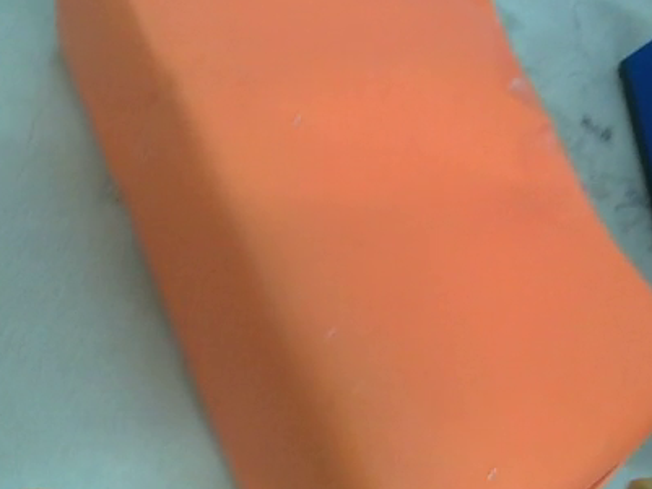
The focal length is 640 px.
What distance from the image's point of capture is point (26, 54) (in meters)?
0.229

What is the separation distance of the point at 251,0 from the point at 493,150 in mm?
93

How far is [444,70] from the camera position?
222 mm

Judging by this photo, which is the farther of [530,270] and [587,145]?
[587,145]

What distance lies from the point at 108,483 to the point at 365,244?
0.105 m

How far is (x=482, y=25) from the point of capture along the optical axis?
9.61 inches

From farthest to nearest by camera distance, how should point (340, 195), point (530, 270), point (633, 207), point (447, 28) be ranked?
point (633, 207), point (447, 28), point (530, 270), point (340, 195)

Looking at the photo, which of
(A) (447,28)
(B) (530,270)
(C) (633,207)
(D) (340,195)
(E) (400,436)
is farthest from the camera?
(C) (633,207)

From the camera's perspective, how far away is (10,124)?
216 mm

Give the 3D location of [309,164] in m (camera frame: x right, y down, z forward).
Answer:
(-0.004, -0.022, 0.177)

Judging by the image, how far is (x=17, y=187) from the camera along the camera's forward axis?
20.8cm

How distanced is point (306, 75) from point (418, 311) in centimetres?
7.6

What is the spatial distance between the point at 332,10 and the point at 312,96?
0.037m

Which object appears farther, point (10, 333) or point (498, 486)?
point (10, 333)

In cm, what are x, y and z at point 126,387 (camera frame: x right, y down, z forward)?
(-6.4, 4.6, 20.0)

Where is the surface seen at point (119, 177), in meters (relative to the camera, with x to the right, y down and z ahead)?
(-0.069, -0.022, 0.213)

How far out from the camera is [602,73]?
441mm

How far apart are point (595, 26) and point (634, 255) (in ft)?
0.611

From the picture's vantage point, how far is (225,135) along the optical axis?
0.170 metres

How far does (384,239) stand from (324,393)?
0.048m

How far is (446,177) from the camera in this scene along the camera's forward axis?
0.201 metres

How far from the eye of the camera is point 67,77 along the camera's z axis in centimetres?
23.3
